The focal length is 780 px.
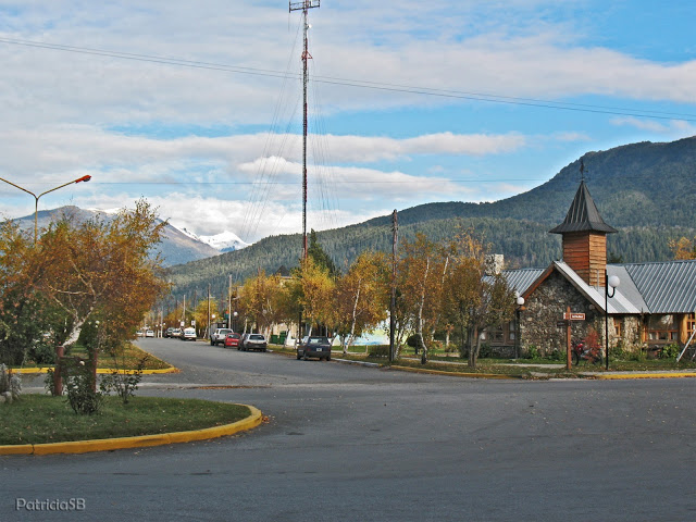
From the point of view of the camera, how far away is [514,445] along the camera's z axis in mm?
12609

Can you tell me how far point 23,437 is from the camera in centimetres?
1177

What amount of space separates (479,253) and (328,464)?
36124mm

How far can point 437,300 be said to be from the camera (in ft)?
131

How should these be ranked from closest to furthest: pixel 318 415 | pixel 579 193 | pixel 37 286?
1. pixel 318 415
2. pixel 37 286
3. pixel 579 193

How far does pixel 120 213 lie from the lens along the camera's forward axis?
36.9 m

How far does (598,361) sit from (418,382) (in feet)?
52.8

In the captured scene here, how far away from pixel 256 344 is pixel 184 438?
53.8 metres

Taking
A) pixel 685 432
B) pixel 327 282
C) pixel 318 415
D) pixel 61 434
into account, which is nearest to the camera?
pixel 61 434

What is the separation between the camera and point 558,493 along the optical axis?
8844 mm

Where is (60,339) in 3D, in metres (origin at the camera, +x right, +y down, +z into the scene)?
(-12.07, 3.31, 32.59)

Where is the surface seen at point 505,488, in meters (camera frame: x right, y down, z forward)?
(1.84, 2.66, 9.08)

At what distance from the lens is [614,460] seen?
36.5 ft

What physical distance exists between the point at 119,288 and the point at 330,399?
15.9 meters

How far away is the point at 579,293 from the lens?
44.9 metres

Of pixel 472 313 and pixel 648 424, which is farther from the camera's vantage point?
pixel 472 313

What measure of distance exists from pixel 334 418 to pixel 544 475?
7.14m

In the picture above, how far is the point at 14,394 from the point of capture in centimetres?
1481

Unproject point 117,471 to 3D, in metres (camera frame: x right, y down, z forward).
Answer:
(-3.01, 2.76, 10.17)

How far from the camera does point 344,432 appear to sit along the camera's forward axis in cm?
1429

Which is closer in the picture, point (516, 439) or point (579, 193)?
point (516, 439)

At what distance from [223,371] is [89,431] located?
2290cm

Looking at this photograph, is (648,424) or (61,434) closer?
(61,434)
